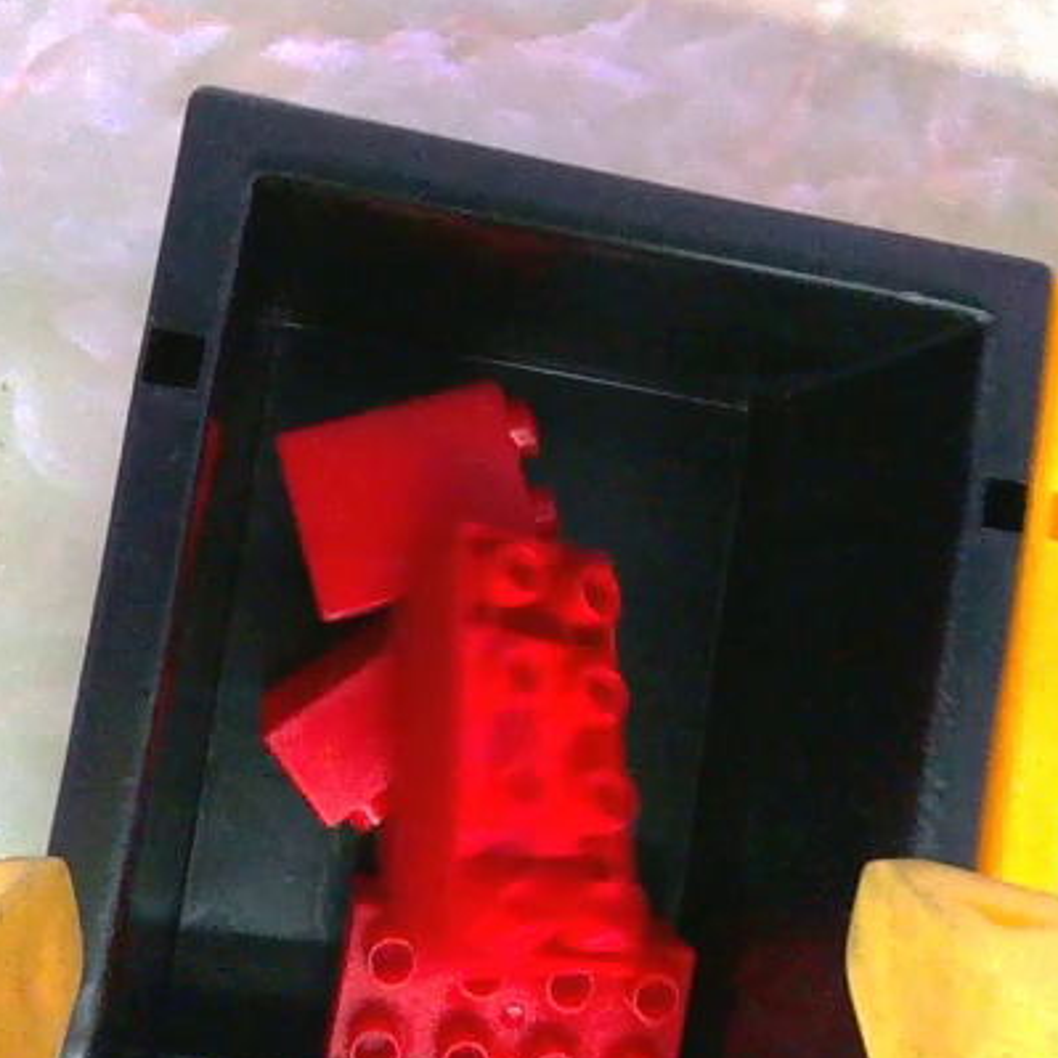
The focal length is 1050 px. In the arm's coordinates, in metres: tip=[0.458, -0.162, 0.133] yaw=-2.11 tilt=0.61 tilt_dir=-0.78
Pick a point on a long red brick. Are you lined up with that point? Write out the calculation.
Long red brick: at (518, 738)
Where the gripper would land if lowered vertically: (387, 740)
Gap right in the image ≈ 0.019 m
Gap up in the image ≈ 0.003 m
Image right, in the arm's axes = (cos(yaw), sin(yaw)) = (cos(-2.11), sin(-2.11)) = (-0.513, -0.858)
Image up, in the arm's axes = (-sin(yaw), cos(yaw)) = (0.858, -0.513)
Move = gap right · image right + gap up · image up = 0.019 · (-0.513, -0.858) + 0.003 · (0.858, -0.513) = (-0.007, -0.018) m
Goal = tip + move = (0.458, -0.162) + (-0.007, -0.018) = (0.451, -0.180) m
Distance to move = √((-0.007)² + (-0.018)²) = 0.019 m
Lined up (within 0.02 m)? 0.019 < 0.02, so yes
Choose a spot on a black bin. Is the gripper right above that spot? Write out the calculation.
Black bin: at (147, 550)
Where the gripper would land if lowered vertically: (387, 740)
Gap right in the image ≈ -0.034 m
Gap up in the image ≈ 0.029 m
Image right, in the arm's axes = (cos(yaw), sin(yaw)) = (cos(-2.11), sin(-2.11)) = (-0.513, -0.858)
Image up, in the arm's axes = (-sin(yaw), cos(yaw)) = (0.858, -0.513)
Move = gap right · image right + gap up · image up = -0.034 · (-0.513, -0.858) + 0.029 · (0.858, -0.513) = (0.042, 0.014) m
Goal = tip + move = (0.458, -0.162) + (0.042, 0.014) = (0.500, -0.148) m
Distance to move = √(0.042² + 0.014²) = 0.044 m
Lined up (within 0.02 m)? 0.044 ≥ 0.02, so no
